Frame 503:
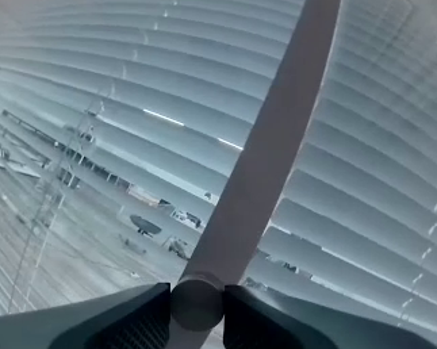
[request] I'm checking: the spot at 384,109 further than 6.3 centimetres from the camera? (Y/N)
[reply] Y.
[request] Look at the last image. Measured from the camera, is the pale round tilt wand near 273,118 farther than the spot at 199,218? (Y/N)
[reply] N.
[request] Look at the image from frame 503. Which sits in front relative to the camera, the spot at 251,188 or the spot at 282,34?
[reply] The spot at 251,188.
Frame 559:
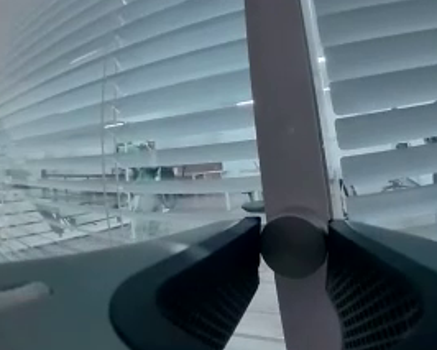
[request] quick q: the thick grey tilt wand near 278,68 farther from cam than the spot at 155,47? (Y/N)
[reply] N.
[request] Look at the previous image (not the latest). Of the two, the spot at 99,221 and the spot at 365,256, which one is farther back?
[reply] The spot at 99,221.
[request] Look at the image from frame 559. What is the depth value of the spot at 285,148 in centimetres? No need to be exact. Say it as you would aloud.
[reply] Eleven centimetres.
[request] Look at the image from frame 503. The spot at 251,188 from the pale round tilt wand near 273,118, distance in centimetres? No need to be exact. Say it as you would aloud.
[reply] Five centimetres.
